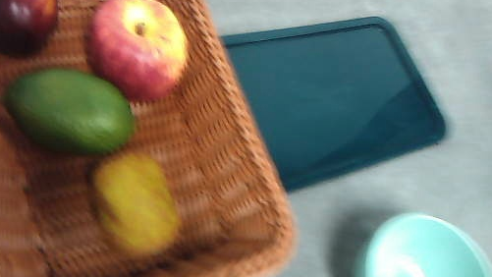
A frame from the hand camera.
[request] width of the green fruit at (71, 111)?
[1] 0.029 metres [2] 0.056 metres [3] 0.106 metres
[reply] 2
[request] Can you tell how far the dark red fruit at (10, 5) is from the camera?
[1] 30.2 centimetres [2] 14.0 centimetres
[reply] 1
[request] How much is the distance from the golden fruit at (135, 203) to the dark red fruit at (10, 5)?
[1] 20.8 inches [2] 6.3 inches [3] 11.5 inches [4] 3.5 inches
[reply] 2
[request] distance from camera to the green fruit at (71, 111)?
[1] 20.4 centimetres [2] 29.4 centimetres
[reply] 2
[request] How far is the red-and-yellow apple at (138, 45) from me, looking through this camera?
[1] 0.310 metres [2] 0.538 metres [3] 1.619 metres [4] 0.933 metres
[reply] 1
